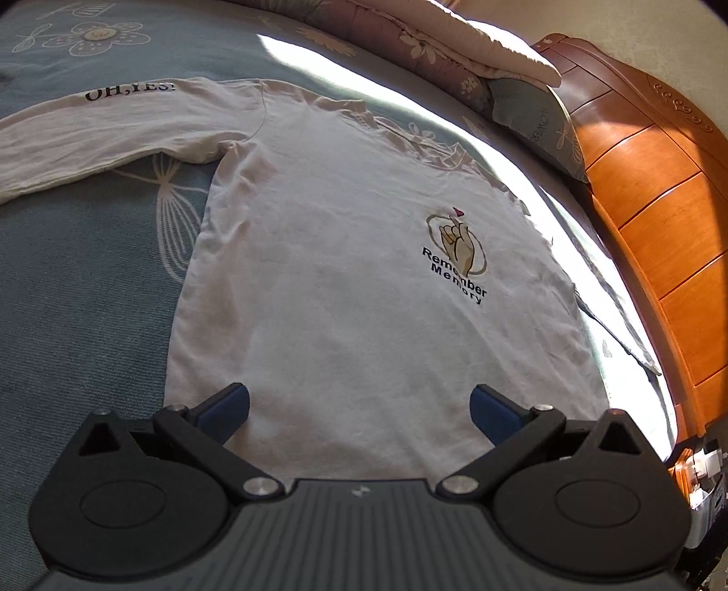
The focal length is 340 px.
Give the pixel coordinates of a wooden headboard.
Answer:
(646, 205)

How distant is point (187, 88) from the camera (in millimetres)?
247

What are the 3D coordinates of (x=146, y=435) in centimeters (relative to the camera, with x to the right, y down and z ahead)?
(-6.0, 3.6, 7.7)

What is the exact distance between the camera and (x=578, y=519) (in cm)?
4.2

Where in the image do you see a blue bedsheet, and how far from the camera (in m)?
(82, 282), 0.132 m

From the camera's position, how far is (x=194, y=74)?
0.272 metres

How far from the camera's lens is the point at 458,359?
0.236 metres

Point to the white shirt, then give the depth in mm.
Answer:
(346,273), 226 mm

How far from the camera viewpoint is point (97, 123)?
0.571ft

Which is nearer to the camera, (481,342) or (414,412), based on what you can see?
(414,412)

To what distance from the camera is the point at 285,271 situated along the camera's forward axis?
7.93 inches

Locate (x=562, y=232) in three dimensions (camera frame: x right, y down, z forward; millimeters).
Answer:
(413, -153, 594)

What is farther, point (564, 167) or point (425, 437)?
point (564, 167)

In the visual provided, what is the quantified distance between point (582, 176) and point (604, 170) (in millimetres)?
88

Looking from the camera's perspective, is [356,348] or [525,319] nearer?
[356,348]

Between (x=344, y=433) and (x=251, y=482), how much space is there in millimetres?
111

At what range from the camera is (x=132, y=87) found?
0.207 m

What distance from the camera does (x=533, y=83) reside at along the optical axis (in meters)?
0.784

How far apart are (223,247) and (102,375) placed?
0.097 meters

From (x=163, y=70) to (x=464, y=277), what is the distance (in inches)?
15.24
